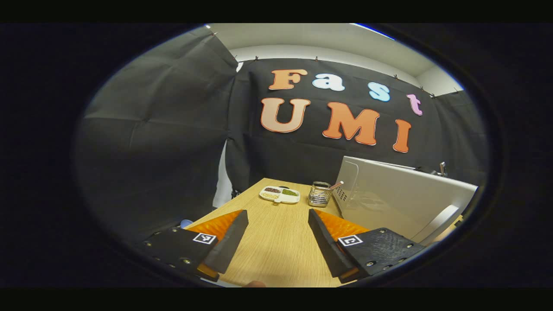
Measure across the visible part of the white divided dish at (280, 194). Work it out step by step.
Real size ~ 16.7 cm
Edge pixels: (259, 192), (300, 196)
Apparent size = sqrt((300 - 259)**2 + (196 - 192)**2) = 41 px
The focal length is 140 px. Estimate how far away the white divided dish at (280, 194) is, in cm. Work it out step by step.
Depth = focal length * real size / apparent size = 140 * 16.7 / 41 = 57.0 cm
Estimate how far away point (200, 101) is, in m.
0.721
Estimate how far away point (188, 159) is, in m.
0.716
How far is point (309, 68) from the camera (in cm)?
84.7
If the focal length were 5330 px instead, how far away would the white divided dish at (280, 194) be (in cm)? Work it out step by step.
Depth = focal length * real size / apparent size = 5330 * 16.7 / 41 = 2171.0 cm
